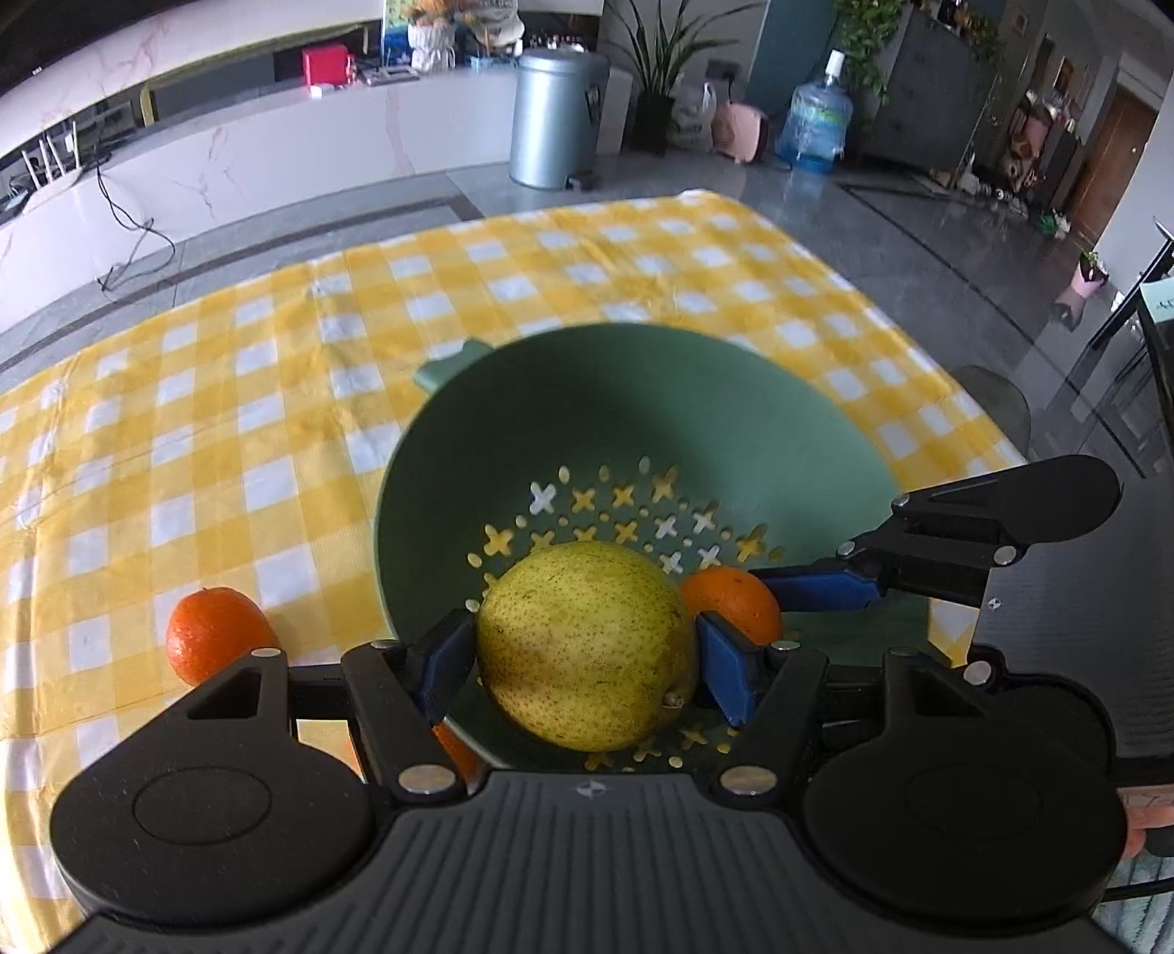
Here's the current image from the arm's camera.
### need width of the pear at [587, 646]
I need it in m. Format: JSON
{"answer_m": 0.055}

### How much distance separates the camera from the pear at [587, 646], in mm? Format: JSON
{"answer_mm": 122}

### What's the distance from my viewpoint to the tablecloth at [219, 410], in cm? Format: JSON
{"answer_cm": 27.4}

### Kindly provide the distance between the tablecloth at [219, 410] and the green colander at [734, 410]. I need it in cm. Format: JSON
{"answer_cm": 29.2}

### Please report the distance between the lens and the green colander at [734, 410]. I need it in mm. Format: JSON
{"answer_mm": 246}

